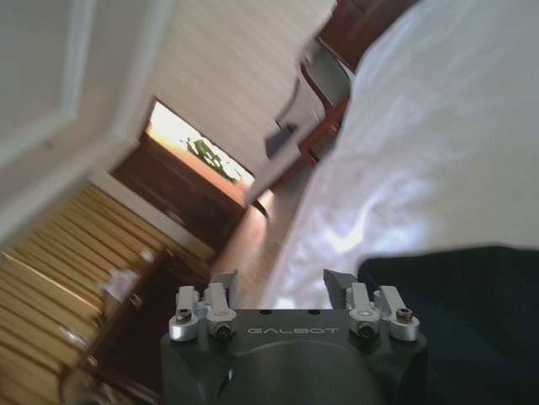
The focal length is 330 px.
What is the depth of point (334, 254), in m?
0.53
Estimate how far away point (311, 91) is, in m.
2.82
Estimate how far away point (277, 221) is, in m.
3.47
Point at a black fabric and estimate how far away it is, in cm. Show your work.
Location: (274, 141)
Edge pixels: (265, 150), (292, 124)
Size in the image = √((292 - 265)² + (150 - 124)²) = 37 px
True size ≈ 43.7 cm
Depth = focal length · true size / size in the image = 330 · 43.7 / 37 = 389.8 cm
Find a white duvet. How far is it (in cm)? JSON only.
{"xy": [431, 169], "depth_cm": 43.5}
